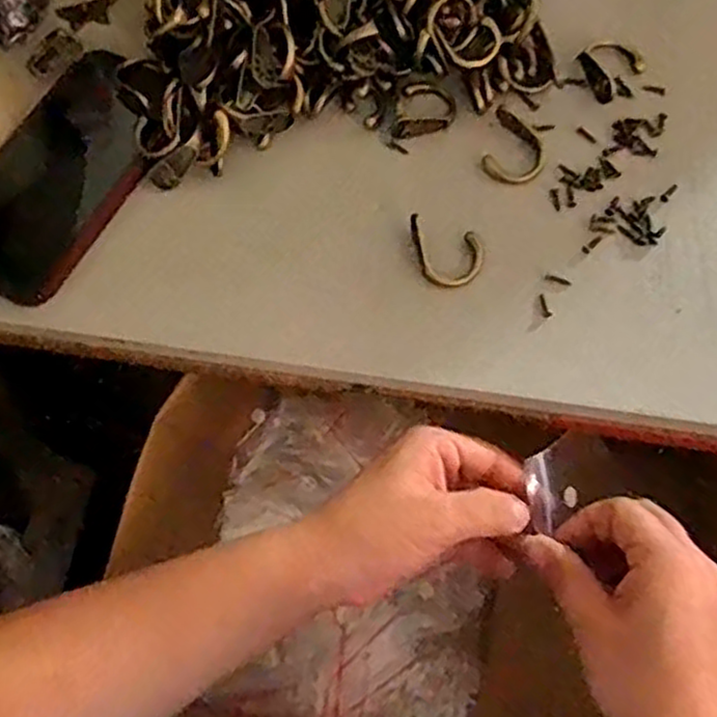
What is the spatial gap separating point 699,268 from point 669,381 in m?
0.068

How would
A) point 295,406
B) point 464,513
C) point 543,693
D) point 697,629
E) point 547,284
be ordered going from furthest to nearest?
point 295,406 > point 543,693 > point 547,284 > point 464,513 > point 697,629

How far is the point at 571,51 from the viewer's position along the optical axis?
461mm

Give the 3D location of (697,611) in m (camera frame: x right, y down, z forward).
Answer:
(0.142, 0.106, 0.336)

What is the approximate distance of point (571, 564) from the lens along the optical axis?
0.375m

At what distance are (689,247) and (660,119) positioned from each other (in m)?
0.084

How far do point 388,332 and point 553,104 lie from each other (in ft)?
0.565

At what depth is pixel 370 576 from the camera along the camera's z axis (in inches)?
14.85

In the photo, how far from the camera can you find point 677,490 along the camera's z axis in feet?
1.477

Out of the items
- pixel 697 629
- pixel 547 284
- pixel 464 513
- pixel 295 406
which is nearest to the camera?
pixel 697 629

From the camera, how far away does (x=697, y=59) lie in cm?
46.4

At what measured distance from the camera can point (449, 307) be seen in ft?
1.360

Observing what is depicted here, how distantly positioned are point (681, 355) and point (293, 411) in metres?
0.264

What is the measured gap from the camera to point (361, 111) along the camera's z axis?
1.490ft

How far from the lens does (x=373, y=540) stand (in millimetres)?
367

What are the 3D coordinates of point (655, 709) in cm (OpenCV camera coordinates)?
(12.2, 14.4, 33.3)

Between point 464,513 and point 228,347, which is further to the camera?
point 228,347

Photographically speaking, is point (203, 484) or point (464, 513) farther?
point (203, 484)

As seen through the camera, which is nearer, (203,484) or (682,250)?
(682,250)

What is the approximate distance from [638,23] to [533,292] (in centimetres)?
20.0

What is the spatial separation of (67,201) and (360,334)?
0.642ft

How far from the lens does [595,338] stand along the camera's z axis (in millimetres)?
406

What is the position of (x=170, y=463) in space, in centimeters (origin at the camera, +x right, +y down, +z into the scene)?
(-11.2, 6.2, 46.8)
